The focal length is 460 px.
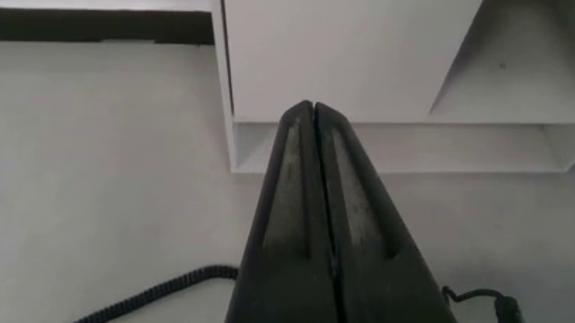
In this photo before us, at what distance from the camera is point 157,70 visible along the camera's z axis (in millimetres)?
634

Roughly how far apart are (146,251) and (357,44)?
0.310m

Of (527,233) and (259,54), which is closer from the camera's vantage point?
(259,54)

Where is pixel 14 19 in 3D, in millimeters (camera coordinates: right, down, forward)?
(-371, -194, 609)

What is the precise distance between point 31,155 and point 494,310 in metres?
0.555

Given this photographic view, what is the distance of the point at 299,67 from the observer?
413mm

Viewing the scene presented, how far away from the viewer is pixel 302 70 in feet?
1.367

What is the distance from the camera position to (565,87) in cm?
51.5

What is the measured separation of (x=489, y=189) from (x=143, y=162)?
1.398 ft

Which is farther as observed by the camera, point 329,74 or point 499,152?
point 499,152

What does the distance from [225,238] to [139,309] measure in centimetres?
11.4

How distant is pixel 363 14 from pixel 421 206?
274 millimetres

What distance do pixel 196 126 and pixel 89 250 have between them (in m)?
0.194

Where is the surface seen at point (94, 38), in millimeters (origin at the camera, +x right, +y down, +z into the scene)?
(-275, -174, 643)

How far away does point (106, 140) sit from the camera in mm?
569

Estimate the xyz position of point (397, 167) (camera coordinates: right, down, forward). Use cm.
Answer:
(13.6, 0.8, 57.9)

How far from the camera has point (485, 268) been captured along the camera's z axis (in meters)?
0.525

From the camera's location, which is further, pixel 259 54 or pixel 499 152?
pixel 499 152

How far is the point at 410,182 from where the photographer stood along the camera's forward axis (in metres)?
0.575

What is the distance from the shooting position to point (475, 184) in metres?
0.580

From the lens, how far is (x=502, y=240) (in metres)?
0.544
